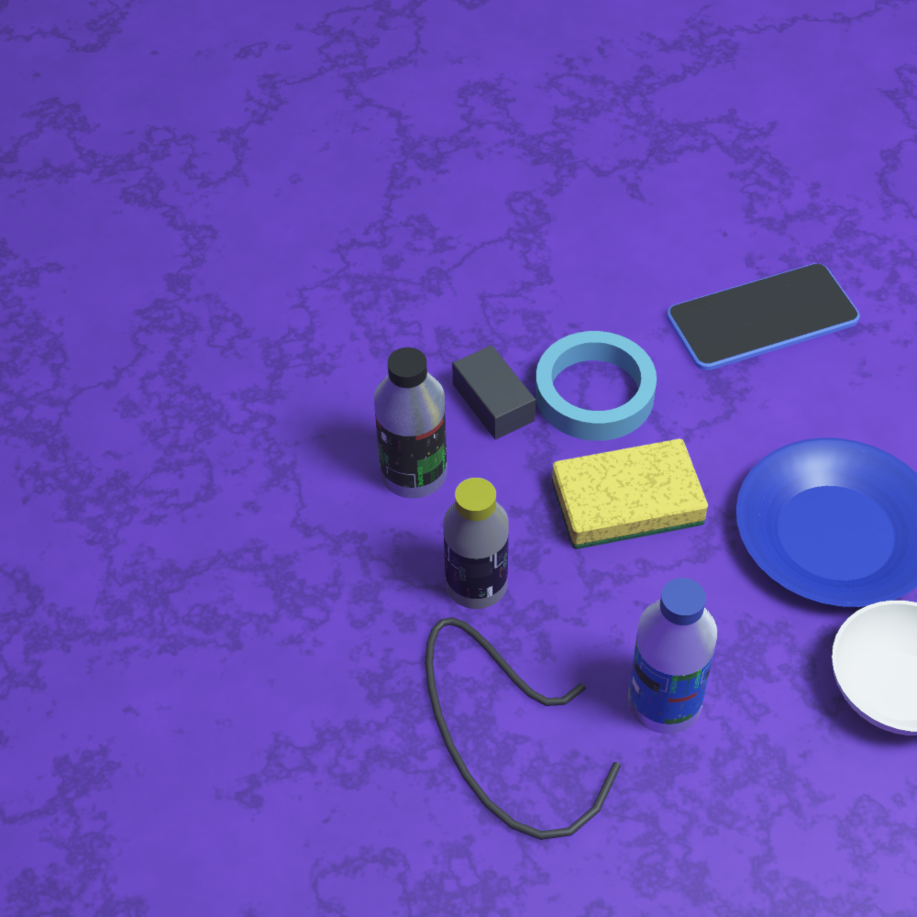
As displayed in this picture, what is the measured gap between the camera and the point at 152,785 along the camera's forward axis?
46.30 inches

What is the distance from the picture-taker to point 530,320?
4.733ft

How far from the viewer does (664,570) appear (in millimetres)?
1281

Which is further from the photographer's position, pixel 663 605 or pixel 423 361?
pixel 423 361

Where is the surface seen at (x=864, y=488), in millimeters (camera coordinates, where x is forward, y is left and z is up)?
(1319, -330, -24)

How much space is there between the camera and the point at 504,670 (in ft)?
4.01

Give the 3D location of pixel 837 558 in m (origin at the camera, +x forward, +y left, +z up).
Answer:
(1.280, -0.299, -0.079)

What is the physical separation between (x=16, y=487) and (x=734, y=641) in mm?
597

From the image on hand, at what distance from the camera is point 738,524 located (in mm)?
1279

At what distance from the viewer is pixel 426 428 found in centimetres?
125.9

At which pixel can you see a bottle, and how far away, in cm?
(476,546), 119.5 cm

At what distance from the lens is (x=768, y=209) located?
152.2cm

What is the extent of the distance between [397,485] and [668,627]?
0.30m

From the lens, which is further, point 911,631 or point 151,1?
point 151,1

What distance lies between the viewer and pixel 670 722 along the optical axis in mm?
1180

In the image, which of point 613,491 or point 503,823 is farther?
point 613,491

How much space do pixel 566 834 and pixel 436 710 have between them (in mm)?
135

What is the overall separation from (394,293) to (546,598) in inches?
13.71
